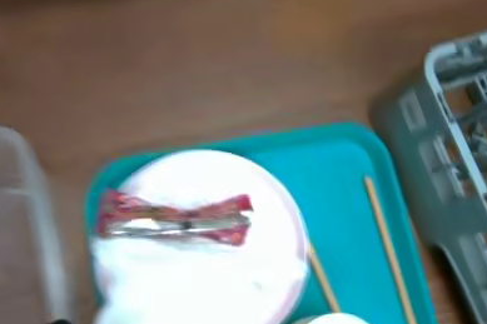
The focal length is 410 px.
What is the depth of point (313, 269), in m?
0.40
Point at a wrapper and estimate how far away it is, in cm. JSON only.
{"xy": [174, 218], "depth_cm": 34.8}
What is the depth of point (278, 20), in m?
0.45
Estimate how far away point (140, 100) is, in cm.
40.6
